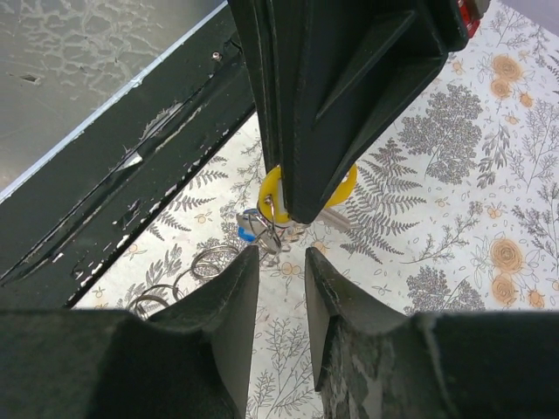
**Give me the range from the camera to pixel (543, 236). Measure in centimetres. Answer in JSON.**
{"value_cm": 40.2}

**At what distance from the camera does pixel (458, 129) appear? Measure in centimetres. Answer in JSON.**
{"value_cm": 43.7}

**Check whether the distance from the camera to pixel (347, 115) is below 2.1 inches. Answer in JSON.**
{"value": false}

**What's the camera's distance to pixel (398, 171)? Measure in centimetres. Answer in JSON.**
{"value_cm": 40.6}

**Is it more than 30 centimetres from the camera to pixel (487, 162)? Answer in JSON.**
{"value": true}

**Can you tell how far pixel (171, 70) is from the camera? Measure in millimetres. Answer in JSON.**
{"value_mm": 408}

